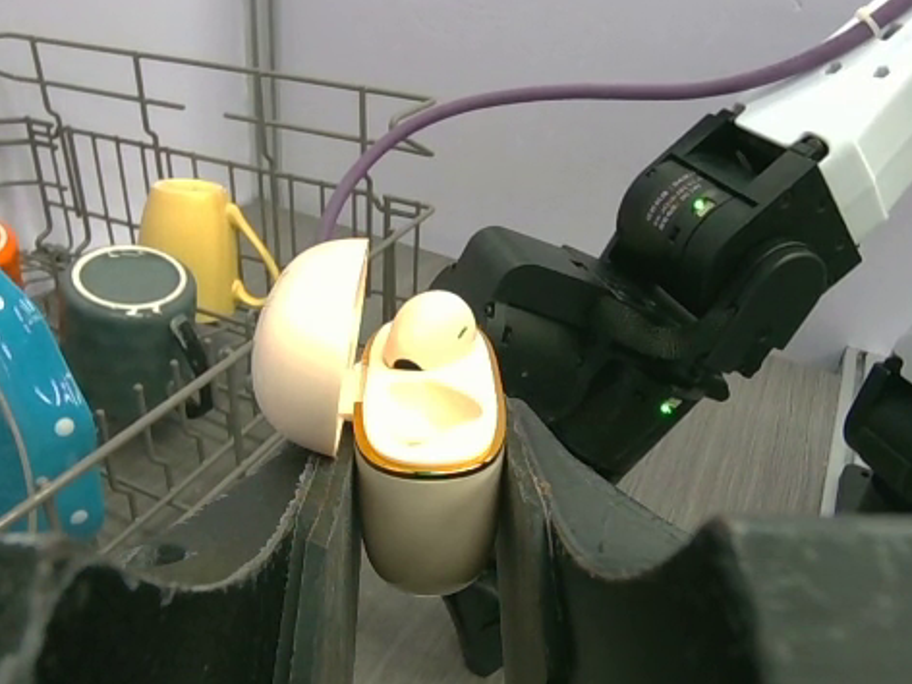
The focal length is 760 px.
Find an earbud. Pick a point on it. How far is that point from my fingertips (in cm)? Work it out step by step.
Where the fingertips would meet: pixel (429, 414), depth: about 14.9 cm
Earbud: pixel (433, 331), depth: about 11.7 cm
Ahead = object depth - fingertip depth = 11.7 - 14.9 = -3.2 cm
Right of the fingertips: about 0.1 cm
Down from the fingertips: about -1.7 cm
Straight-line distance = sqrt(ahead^2 + right^2 + down^2) = sqrt((-3.2)^2 + 0.1^2 + (-1.7)^2) = 3.6 cm
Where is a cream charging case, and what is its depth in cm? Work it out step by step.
Pixel: (429, 427)
Edge pixels: (292, 260), (493, 540)
Apparent span = sqrt((493 - 292)^2 + (540 - 260)^2) = 345 px
Physical span: about 5.1 cm
Distance = focal length * physical span / apparent span = 760 * 5.1 / 345 = 11.2 cm
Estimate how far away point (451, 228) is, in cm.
89.9
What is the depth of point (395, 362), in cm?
11.6
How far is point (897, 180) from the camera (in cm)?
28.5
